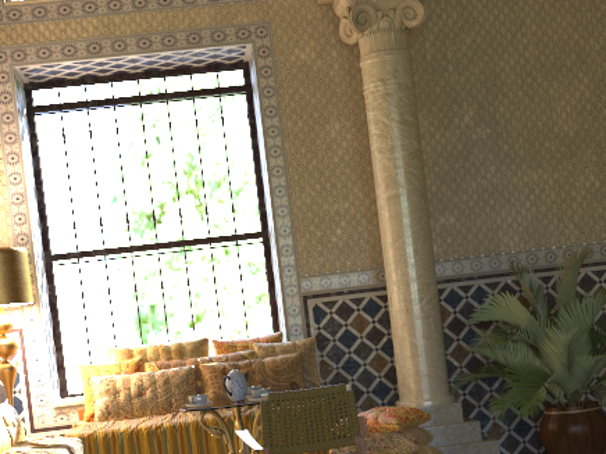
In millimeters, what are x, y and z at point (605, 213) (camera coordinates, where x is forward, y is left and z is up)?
(14982, -3653, 160)

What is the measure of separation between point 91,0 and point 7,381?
4.57 m

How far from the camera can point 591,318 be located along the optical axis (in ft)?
43.4

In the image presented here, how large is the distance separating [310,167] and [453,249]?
1.97 meters

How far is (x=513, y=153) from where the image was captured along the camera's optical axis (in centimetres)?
1494

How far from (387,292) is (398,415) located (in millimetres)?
2688

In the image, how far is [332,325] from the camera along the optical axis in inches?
574

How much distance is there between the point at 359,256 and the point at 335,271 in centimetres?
34

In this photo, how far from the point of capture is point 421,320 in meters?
13.7

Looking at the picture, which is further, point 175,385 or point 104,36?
point 104,36

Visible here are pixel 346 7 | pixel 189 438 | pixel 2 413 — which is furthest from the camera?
pixel 346 7

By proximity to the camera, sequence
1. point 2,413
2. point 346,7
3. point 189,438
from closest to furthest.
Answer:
point 2,413, point 189,438, point 346,7

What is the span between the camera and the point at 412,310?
13.8m

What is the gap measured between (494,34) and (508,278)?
294cm

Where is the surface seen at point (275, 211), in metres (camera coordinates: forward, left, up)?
(14.63, 0.32, 0.17)

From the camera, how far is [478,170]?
14884 millimetres

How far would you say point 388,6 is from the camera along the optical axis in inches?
551

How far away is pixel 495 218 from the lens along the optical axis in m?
14.9

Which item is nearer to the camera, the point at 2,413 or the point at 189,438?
the point at 2,413

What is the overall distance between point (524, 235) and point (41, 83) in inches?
246

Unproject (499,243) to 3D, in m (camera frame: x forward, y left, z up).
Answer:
(14.84, -2.36, -0.21)

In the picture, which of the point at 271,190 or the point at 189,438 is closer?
the point at 189,438

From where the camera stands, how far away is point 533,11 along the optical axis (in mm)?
15113
